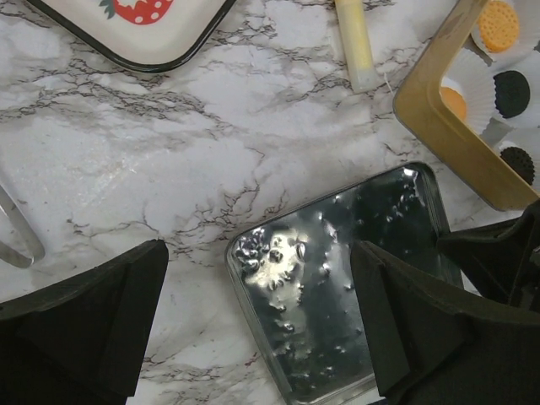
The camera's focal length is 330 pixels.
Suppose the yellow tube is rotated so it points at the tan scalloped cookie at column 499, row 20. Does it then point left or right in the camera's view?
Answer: right
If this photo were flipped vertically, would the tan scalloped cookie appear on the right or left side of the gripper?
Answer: right
